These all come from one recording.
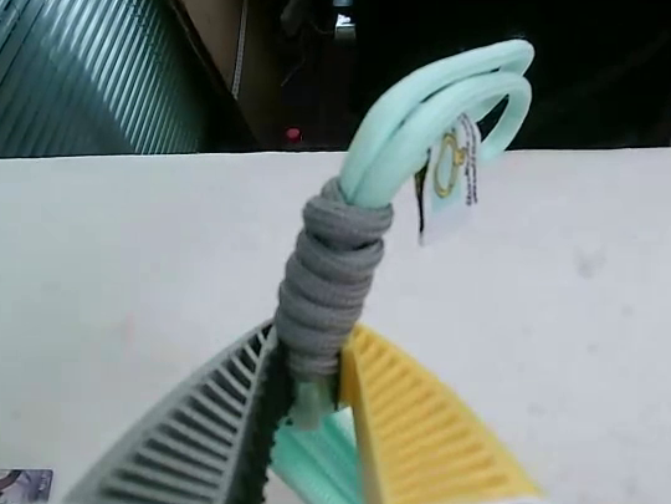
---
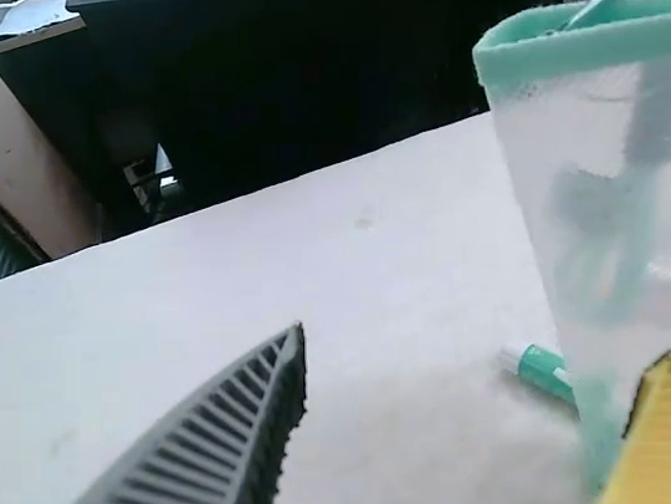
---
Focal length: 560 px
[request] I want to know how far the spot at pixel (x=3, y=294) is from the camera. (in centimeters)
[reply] about 48.4 centimetres
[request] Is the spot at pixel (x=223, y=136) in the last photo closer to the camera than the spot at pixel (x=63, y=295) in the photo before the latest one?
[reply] no
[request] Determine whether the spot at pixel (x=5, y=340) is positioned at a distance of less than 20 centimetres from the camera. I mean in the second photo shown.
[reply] no
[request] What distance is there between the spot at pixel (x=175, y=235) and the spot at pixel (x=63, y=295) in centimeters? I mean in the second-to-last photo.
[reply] about 9.2 centimetres
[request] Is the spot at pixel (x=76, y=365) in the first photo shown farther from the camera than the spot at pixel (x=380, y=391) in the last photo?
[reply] yes
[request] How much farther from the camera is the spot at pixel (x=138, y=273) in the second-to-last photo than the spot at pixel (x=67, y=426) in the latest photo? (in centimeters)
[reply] 7.0 centimetres
